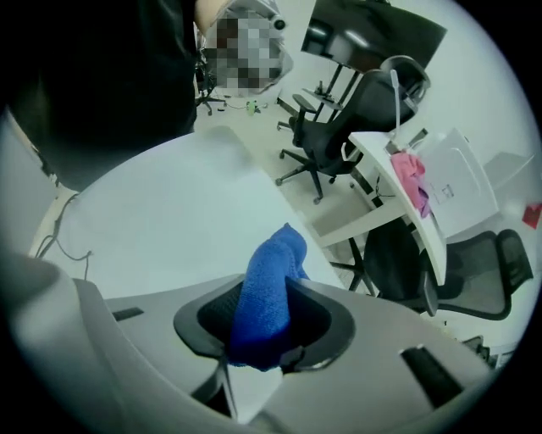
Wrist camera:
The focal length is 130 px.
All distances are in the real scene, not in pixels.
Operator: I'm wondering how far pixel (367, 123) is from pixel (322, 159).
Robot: Around 324mm, point to point.
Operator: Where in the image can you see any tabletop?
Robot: (169, 229)
